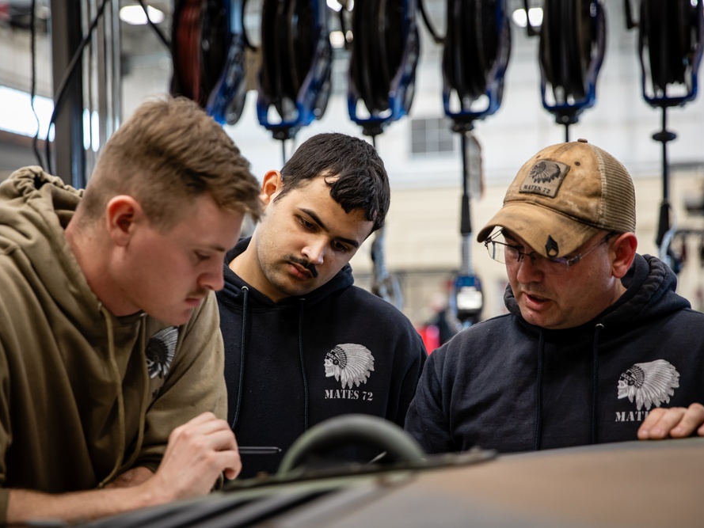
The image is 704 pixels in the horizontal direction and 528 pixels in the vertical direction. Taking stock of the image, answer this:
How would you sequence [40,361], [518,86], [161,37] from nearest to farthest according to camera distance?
[40,361], [161,37], [518,86]

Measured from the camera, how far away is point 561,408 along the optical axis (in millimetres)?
1738

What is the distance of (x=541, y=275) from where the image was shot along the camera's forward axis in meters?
1.73

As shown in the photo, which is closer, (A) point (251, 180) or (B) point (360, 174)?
(A) point (251, 180)

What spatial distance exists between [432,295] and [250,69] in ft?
28.6

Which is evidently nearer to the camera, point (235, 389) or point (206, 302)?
point (206, 302)

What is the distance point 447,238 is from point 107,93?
905 centimetres

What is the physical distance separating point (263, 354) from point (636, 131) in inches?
380

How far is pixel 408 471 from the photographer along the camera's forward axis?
920 millimetres

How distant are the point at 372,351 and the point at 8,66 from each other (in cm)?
955

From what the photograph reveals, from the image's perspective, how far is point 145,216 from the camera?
1338 mm

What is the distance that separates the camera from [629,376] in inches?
68.0

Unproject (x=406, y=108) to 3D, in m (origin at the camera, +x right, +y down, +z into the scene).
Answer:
(0.19, -0.54, 2.85)

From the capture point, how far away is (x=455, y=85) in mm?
2775

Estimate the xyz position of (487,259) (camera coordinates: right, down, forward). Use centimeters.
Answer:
(183, -6, 1109)

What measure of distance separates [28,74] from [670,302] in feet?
34.3

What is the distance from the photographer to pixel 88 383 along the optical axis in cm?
138

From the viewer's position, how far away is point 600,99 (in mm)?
10792

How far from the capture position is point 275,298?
2.11m

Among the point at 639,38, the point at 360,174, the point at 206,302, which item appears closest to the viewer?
the point at 206,302

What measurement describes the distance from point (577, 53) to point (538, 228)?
1168 millimetres

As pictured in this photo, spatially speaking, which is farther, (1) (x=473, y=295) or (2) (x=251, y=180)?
(1) (x=473, y=295)

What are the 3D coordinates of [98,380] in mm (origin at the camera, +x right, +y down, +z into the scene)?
(-422, 194, 1375)
